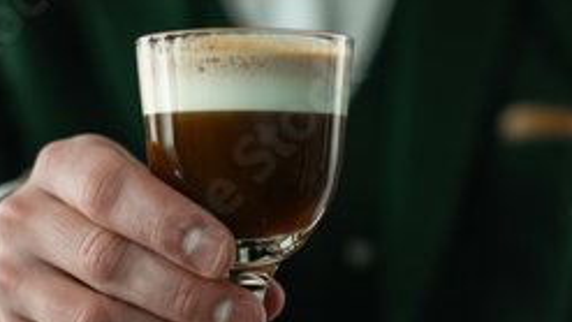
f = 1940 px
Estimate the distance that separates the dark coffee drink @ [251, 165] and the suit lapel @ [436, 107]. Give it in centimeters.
About 28.9 cm apart.
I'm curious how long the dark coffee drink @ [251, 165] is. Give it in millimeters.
I'd guess 68 mm.
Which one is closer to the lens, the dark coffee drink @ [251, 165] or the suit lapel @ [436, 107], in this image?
The dark coffee drink is the nearer one.
